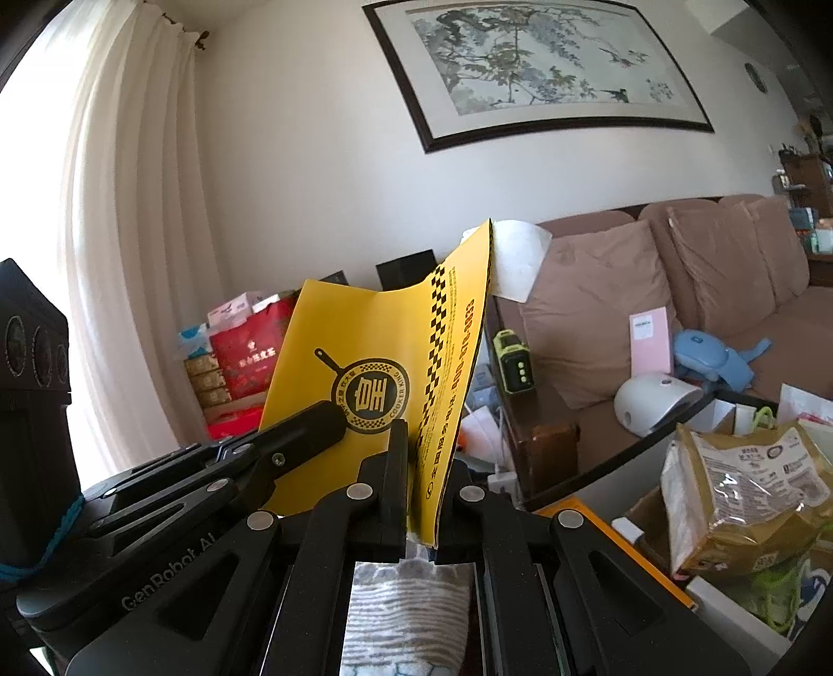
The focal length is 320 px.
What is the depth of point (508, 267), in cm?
10.8
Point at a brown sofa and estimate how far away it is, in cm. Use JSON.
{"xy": [677, 281], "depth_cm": 77.2}
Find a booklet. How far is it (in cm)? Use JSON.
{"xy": [375, 354], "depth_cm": 15.2}
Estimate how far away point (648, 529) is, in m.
0.138
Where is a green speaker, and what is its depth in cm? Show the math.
Location: (513, 367)
Opposite edges: (497, 364), (530, 358)
Apparent size = sqrt((530 - 497)^2 + (364 - 358)^2) = 34 px
Physical size: about 6.2 cm
Depth = focal length * physical size / apparent size = 320 * 6.2 / 34 = 58.4 cm
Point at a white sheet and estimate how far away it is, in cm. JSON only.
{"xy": [518, 260], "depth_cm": 10.7}
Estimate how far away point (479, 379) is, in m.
0.987
